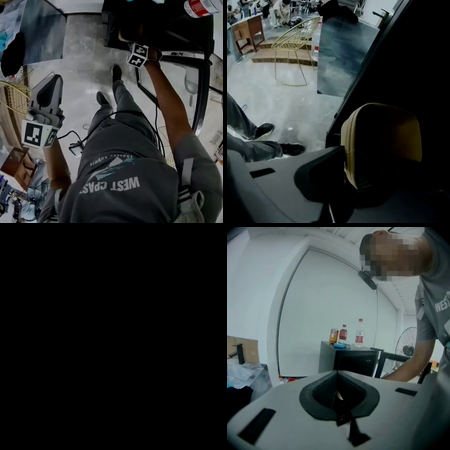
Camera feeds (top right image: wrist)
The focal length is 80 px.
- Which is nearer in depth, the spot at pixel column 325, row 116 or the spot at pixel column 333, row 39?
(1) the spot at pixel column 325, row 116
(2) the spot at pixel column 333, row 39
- (2) the spot at pixel column 333, row 39
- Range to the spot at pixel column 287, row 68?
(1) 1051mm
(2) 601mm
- (1) 1051mm
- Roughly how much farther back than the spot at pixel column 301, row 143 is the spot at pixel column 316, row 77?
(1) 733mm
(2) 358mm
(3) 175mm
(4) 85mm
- (2) 358mm
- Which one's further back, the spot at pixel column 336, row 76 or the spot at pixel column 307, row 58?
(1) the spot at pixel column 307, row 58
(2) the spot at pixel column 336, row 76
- (1) the spot at pixel column 307, row 58
